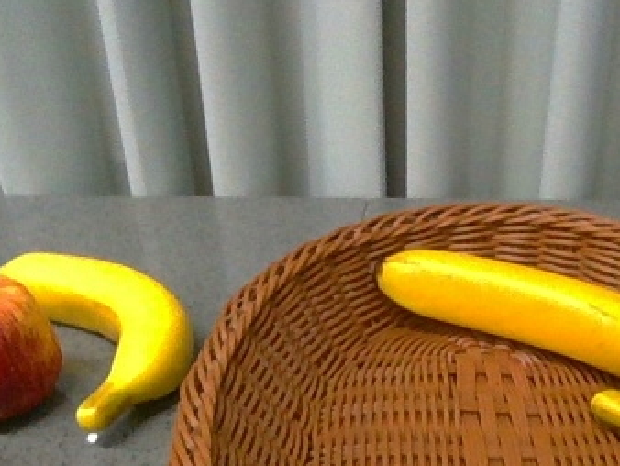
### What's the range from the camera to the spot at (195, 54), in centimetres? No need to be exact.
~66 centimeters

### Camera-to-spot at (243, 50) range, in centimetres? No need to be exact.
~64 centimeters

### The spot at (562, 408) is it farther from camera than the spot at (466, 41)?
no

### Which is nearest the camera out of the spot at (514, 406) and the spot at (265, 160)?
the spot at (514, 406)

### The spot at (534, 33) — depth, in centimetres? No need to be exact.
~63 centimeters

### Estimate the true distance between the spot at (265, 160) and the spot at (534, 33). In centimetres, please. No need to be exact.
~26 centimeters

